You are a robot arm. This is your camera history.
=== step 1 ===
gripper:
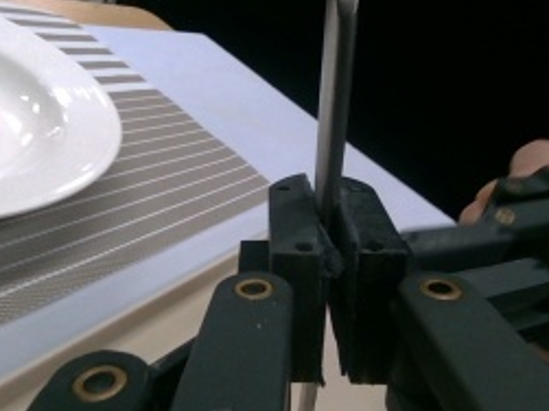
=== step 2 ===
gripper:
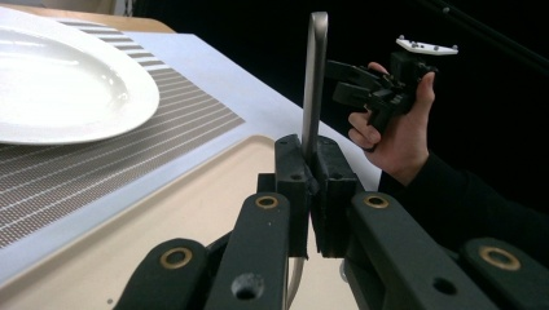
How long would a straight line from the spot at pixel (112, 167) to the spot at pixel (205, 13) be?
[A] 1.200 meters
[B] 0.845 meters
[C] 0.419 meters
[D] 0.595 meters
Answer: [A]
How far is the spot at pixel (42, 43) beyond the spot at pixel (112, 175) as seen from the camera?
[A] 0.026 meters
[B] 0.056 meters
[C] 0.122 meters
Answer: [B]
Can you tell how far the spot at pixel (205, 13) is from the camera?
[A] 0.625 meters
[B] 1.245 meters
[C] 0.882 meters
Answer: [B]
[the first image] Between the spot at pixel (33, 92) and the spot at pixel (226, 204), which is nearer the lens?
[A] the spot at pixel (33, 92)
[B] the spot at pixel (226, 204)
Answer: [A]
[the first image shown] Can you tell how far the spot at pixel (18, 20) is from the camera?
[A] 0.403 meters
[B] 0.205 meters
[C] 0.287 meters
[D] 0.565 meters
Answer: [A]
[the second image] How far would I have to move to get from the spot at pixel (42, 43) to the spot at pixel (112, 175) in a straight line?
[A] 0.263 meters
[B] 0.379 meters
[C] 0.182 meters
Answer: [C]
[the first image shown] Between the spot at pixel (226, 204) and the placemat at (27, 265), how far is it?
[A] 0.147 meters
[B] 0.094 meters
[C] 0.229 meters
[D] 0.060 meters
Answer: [A]
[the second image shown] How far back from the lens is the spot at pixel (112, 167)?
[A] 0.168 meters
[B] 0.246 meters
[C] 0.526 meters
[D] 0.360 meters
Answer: [B]
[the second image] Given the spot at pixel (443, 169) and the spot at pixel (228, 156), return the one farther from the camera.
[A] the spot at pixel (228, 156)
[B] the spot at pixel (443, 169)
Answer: [B]
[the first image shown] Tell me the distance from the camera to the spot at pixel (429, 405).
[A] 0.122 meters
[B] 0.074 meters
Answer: [B]
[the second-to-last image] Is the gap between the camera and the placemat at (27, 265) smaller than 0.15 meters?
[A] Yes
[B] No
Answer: [B]
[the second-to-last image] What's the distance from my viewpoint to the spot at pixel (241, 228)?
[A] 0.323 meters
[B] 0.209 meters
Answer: [A]
